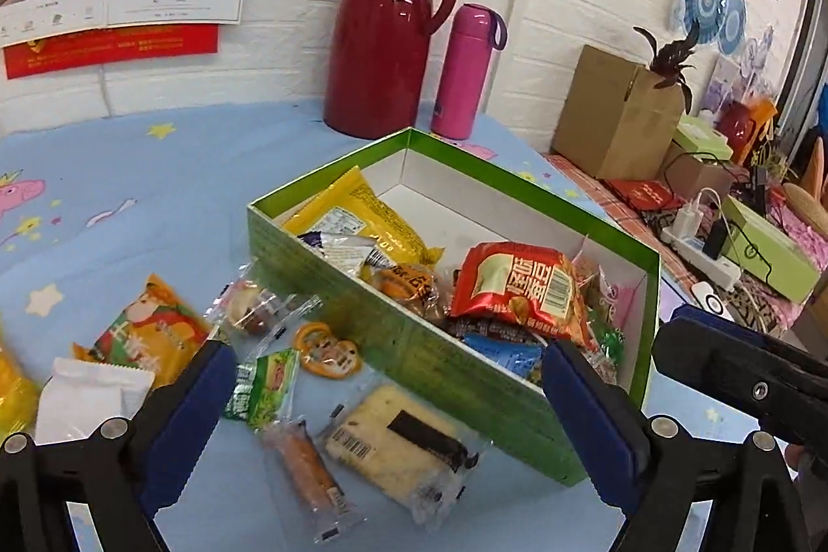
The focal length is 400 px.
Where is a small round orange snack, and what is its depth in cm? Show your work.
Pixel: (330, 357)
Opposite edges: (296, 333), (353, 373)
Size in the image = √((353 − 296)² + (373 − 333)²) = 70 px
Real size ≈ 4.5 cm
Depth = focal length × real size ÷ size in the image = 400 × 4.5 ÷ 70 = 25.7 cm
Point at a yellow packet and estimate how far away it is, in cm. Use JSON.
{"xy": [348, 206], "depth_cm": 31.5}
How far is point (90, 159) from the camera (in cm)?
40.1
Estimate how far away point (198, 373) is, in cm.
9.0
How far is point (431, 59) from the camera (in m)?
0.636
